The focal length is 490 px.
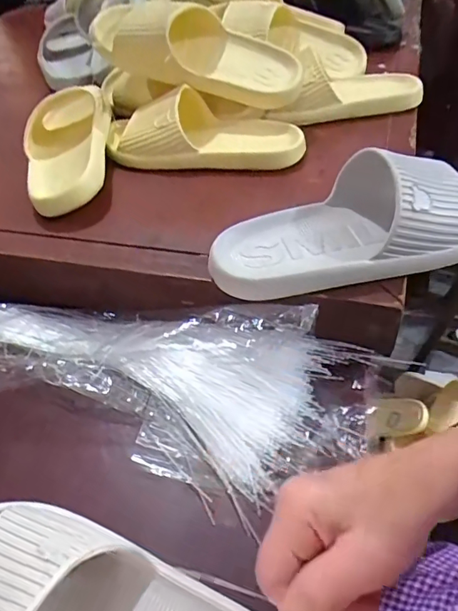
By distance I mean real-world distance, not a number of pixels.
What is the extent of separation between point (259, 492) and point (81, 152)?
405 millimetres

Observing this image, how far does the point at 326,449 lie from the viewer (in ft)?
1.249

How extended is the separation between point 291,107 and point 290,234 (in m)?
0.260

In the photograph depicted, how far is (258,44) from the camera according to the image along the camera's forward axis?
1.957 ft

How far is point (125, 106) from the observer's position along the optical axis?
0.658 m

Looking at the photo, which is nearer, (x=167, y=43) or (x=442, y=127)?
(x=167, y=43)

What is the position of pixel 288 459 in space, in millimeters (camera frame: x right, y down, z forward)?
(46, 119, 375)

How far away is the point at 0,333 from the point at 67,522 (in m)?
0.215

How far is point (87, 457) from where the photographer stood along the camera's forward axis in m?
0.398

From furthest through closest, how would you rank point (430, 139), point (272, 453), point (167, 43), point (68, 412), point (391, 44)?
point (430, 139) → point (391, 44) → point (167, 43) → point (68, 412) → point (272, 453)

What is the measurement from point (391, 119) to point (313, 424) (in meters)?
0.404

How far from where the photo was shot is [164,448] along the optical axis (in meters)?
0.394

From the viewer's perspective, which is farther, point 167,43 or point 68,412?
point 167,43

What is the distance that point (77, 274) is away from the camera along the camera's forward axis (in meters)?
0.473

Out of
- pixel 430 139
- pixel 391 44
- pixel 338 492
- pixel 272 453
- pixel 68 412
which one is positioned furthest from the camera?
pixel 430 139

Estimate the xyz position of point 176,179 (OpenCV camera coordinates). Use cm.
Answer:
(-6.0, -14.4, 55.5)

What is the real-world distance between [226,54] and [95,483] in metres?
0.507

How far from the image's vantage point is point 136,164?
0.579 metres

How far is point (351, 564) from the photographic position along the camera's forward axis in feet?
0.739

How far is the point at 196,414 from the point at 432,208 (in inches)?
9.99

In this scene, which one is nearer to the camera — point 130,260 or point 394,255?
point 394,255

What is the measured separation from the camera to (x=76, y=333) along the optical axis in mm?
470

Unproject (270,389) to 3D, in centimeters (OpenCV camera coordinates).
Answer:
(3.4, 6.9, 40.3)
